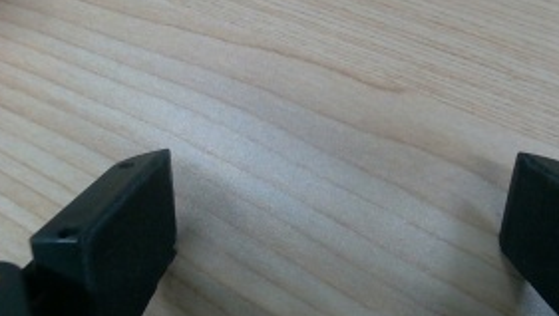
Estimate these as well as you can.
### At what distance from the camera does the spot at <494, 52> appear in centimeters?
about 12.6 centimeters

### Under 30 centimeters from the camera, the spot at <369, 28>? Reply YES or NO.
YES

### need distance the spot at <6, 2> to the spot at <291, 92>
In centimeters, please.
about 10.0 centimeters

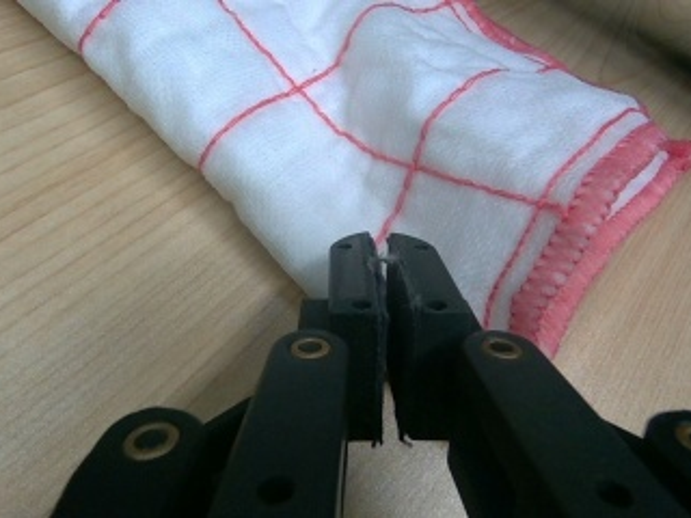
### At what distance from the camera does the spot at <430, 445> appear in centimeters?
about 10.3 centimeters

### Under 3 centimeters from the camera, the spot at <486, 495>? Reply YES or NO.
NO

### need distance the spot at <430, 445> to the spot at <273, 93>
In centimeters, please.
about 9.5 centimeters

